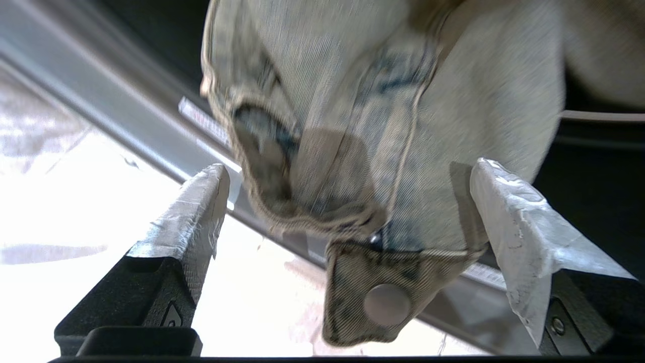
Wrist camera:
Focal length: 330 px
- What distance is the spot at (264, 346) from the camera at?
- Looks like 18.7 inches.
